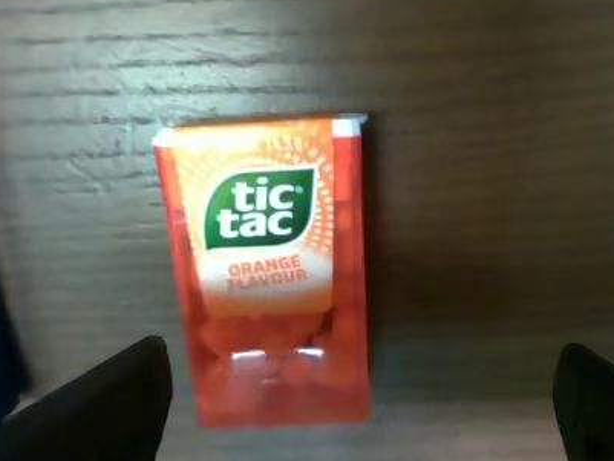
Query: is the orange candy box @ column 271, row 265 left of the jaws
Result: Yes.
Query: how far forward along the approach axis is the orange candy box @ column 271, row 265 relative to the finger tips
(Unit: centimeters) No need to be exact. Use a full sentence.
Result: Projected onto the approach axis, the distance from the fingertips to the orange candy box @ column 271, row 265 comes to 1 cm.
